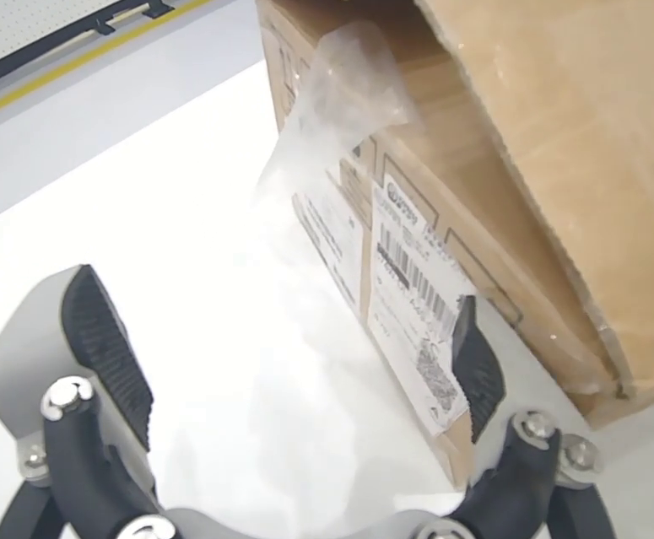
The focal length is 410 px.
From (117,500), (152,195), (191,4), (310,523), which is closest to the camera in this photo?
(117,500)

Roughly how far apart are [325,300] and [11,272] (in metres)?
0.269

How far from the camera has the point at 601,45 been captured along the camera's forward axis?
0.101 metres

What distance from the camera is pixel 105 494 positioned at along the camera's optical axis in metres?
0.064

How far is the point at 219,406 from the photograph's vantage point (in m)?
0.246

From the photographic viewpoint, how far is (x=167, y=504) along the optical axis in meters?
0.215

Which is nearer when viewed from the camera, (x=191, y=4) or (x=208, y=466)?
(x=208, y=466)

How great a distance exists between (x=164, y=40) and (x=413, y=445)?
7.263 feet

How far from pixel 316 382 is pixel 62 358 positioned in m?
0.185

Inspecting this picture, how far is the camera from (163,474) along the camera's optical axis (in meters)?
0.224

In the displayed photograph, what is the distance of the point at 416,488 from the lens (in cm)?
21.5

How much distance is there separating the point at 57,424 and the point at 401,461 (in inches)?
7.62

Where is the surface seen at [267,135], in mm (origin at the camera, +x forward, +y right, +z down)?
(394, -58, -131)

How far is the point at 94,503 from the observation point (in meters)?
0.063

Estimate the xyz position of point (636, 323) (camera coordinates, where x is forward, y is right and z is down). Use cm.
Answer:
(8.3, 6.2, 1.1)

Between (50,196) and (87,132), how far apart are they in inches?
54.52

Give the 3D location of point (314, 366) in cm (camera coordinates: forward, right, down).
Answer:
(25.8, -0.8, 6.3)

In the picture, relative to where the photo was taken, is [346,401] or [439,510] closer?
[439,510]

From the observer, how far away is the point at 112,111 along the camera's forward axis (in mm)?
1556

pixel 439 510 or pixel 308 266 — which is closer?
pixel 439 510

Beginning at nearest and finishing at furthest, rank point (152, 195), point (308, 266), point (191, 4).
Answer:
point (308, 266) → point (152, 195) → point (191, 4)

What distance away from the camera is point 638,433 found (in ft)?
0.725

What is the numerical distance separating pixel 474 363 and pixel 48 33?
96.85 inches
